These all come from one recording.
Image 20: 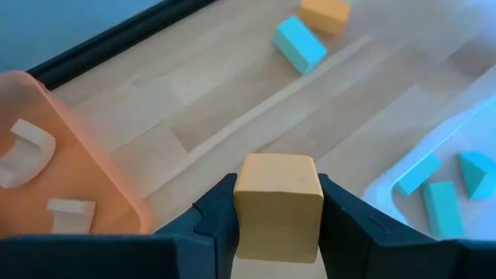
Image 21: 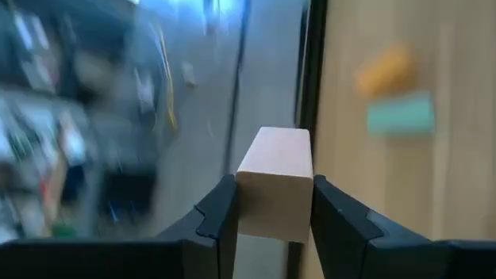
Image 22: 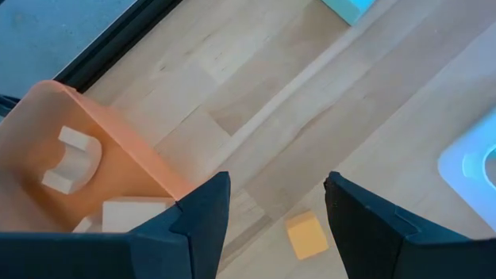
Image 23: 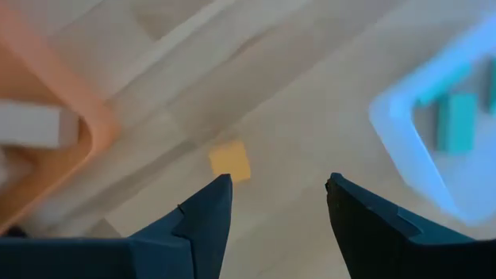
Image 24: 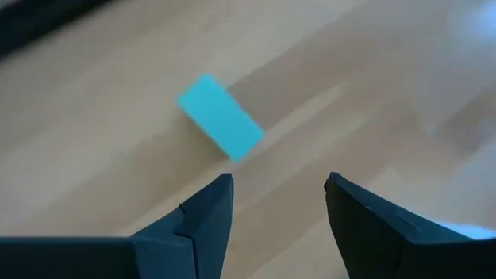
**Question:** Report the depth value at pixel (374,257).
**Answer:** Maybe 63 mm.

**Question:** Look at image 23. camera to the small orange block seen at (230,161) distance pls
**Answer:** Depth: 216 mm.

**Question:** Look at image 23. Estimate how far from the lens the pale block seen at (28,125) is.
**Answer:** Roughly 186 mm.

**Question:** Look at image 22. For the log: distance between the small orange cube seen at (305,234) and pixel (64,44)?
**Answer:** It's about 341 mm.

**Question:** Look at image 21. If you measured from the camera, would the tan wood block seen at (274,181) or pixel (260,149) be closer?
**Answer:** The tan wood block seen at (274,181) is in front.

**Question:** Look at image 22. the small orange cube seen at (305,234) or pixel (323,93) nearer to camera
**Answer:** It's the small orange cube seen at (305,234).

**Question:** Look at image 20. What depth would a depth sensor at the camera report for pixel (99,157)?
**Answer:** Depth: 258 mm.

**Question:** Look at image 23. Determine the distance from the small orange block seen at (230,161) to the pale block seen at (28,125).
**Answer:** Just about 150 mm.

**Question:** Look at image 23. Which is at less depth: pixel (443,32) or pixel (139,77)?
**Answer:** The closer one is pixel (139,77).

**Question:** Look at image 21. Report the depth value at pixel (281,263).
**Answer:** Roughly 426 mm.

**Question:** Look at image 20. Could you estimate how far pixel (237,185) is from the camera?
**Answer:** Around 86 mm.

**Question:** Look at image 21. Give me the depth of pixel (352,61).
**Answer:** About 362 mm.

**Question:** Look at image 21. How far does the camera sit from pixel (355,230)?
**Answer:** Looks like 62 mm.

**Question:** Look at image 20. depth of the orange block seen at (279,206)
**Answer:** Estimated at 83 mm.

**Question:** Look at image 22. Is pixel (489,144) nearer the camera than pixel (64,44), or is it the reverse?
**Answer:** Looks like pixel (489,144).

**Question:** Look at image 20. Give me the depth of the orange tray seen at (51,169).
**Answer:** About 275 mm.

